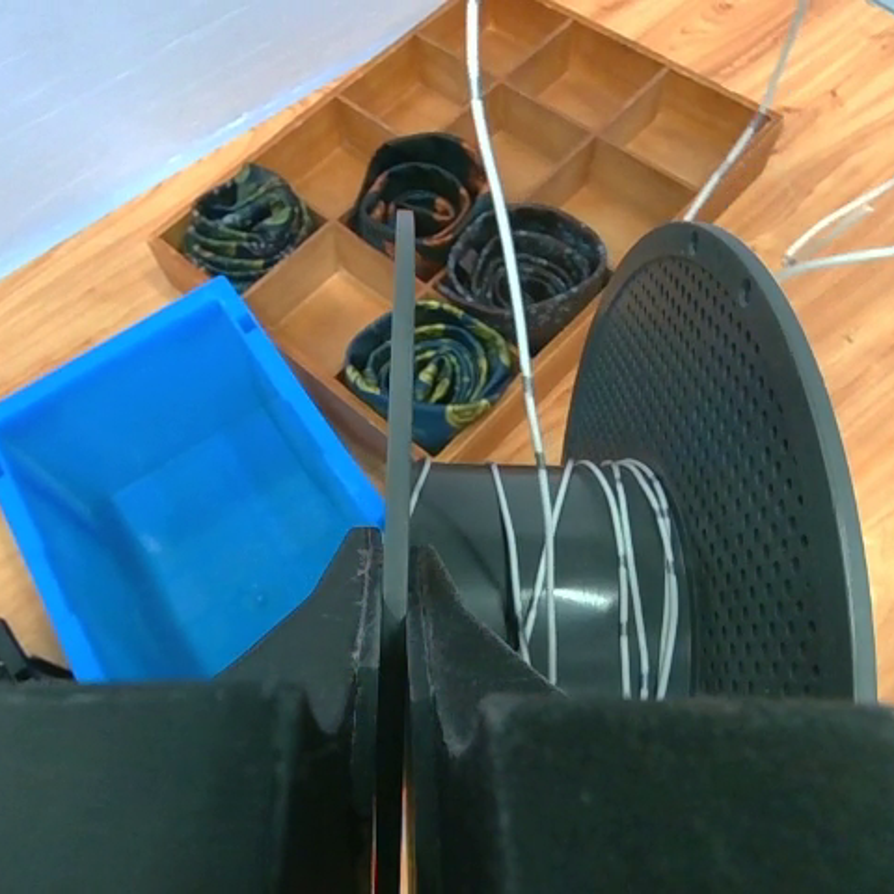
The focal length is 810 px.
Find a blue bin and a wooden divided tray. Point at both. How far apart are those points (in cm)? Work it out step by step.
Blue bin: pixel (185, 492), depth ≈ 49.7 cm
Wooden divided tray: pixel (613, 129), depth ≈ 55.4 cm
Gap in the image plane ≈ 37.5 cm
Depth gap = 55.4 - 49.7 = 5.7 cm
Total distance = √(gap in the image plane² + depth gap²) = √(37.5² + 5.7²) = 37.9 cm
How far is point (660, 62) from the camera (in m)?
0.562
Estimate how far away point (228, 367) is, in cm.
46.6
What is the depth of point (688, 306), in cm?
16.6
